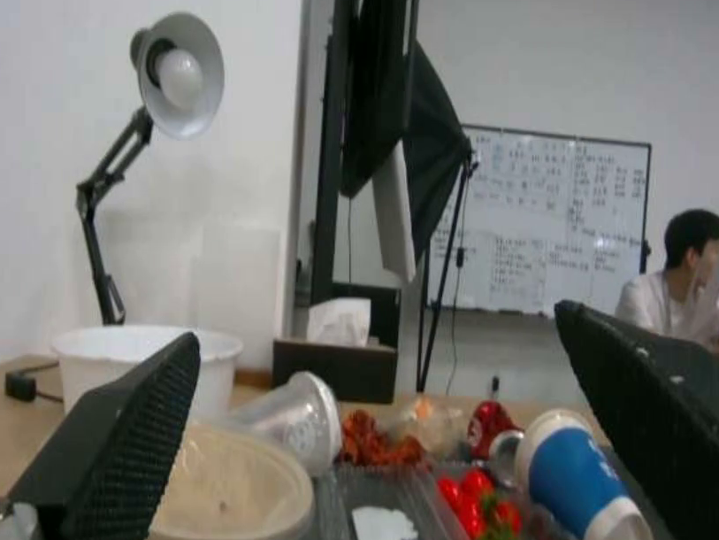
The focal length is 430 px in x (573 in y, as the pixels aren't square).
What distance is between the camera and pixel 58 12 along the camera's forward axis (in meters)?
0.789

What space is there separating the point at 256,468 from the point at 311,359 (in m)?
0.417

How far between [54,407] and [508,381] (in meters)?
2.933

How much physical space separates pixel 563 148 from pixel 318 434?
276.6 cm

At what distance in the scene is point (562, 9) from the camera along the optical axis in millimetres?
2783

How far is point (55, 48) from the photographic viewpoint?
2.586 feet

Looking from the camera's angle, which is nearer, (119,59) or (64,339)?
(64,339)

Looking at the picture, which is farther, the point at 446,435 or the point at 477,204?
the point at 477,204

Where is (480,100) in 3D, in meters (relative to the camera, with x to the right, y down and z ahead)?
(0.751, -0.786, 2.746)

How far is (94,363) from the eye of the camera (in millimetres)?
426

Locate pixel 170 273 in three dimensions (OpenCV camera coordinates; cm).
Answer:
(-37.0, 0.7, 82.0)

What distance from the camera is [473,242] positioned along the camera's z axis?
2.719 meters

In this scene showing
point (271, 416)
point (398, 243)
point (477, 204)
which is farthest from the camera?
point (477, 204)

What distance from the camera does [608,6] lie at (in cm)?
280.6

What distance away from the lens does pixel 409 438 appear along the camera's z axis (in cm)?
52.3

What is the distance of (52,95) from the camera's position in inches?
31.03

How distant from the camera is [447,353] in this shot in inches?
118.56

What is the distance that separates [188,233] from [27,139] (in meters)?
0.329

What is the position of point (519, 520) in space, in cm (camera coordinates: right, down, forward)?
(14.8, 17.4, 39.5)

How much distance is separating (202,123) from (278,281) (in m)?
0.281

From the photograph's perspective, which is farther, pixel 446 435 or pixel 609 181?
pixel 609 181

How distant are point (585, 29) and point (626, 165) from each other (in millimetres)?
692

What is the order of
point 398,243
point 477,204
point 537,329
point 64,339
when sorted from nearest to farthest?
point 64,339 → point 398,243 → point 477,204 → point 537,329
